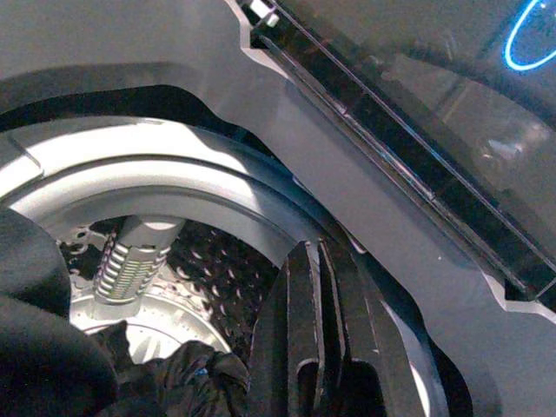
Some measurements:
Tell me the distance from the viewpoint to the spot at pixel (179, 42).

Close to 25.6 centimeters.

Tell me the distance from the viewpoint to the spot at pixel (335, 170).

Close to 28.4 centimeters.

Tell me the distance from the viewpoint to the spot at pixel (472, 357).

Close to 26.4 centimeters.

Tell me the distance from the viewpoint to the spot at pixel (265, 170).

Close to 32.9 centimeters.

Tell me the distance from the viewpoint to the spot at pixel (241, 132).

Close to 32.7 centimeters.

